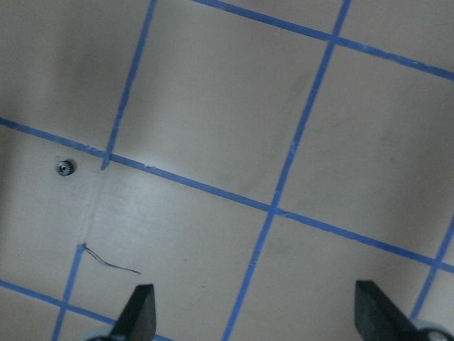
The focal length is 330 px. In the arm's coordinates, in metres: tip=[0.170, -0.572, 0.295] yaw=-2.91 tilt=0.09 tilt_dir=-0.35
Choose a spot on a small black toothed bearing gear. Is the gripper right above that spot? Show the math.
Small black toothed bearing gear: at (65, 168)
Going straight down, the gripper lands at: (253, 202)
Gap right in the image ≈ -0.267 m
Gap up in the image ≈ 0.051 m
Image right, in the arm's axes = (cos(yaw), sin(yaw)) = (cos(-2.91), sin(-2.91)) = (-0.973, -0.230)
Image up, in the arm's axes = (-sin(yaw), cos(yaw)) = (0.230, -0.973)
Move = gap right * image right + gap up * image up = -0.267 * (-0.973, -0.230) + 0.051 * (0.230, -0.973) = (0.272, 0.012) m
Goal = tip + move = (0.170, -0.572) + (0.272, 0.012) = (0.442, -0.560) m
Distance to move = sqrt(0.272^2 + 0.012^2) = 0.272 m
Lined up (within 0.02 m)? 0.272 >= 0.02, so no
